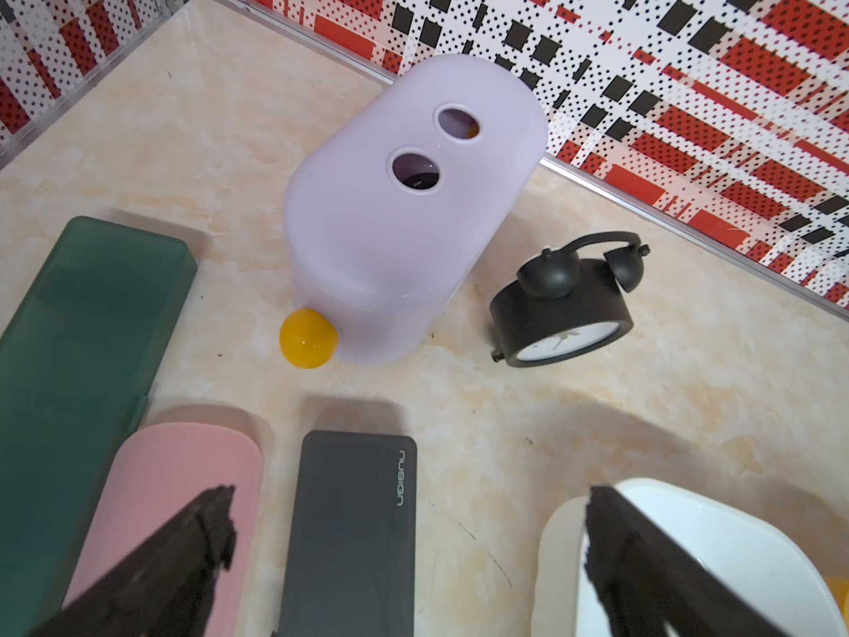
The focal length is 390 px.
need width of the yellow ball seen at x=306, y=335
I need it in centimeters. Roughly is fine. Close to 3 centimeters.
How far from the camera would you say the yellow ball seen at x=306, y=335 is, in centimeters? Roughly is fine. I'd say 20 centimeters.
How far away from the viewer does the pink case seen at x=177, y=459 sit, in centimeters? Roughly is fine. 21 centimeters or so.
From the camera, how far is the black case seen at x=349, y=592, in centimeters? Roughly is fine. I'd estimate 20 centimeters.
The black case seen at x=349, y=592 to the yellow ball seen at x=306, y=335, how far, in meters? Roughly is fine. About 0.13 meters apart.
